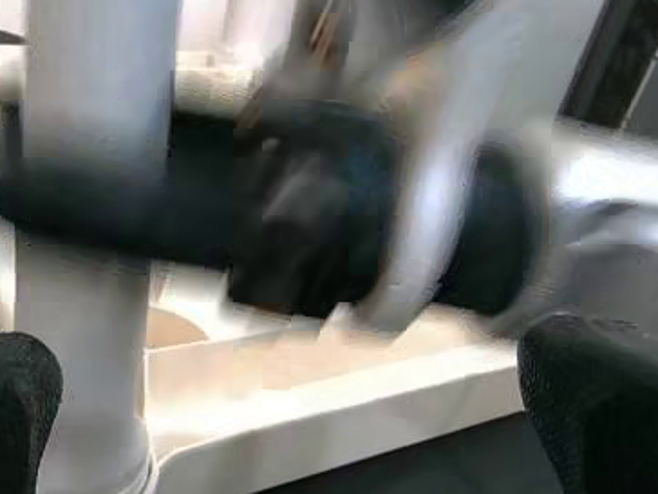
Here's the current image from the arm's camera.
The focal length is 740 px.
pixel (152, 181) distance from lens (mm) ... 161
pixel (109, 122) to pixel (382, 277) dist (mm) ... 70
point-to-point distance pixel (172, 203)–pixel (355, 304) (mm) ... 48
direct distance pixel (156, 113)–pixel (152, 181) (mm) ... 17
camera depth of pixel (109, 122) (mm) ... 162
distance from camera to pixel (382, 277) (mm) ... 165
